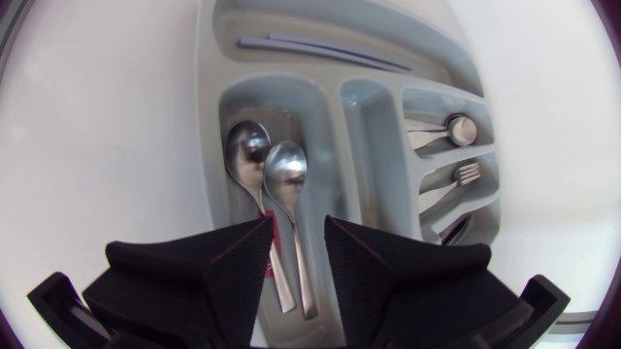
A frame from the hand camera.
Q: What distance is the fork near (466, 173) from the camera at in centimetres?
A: 24.0 cm.
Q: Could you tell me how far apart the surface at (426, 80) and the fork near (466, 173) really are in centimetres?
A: 17.2 cm.
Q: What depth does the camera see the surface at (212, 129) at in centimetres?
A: 9.4 cm.
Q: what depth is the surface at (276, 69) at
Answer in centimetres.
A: 10.6 cm.
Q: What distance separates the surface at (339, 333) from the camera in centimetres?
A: 12.1 cm.
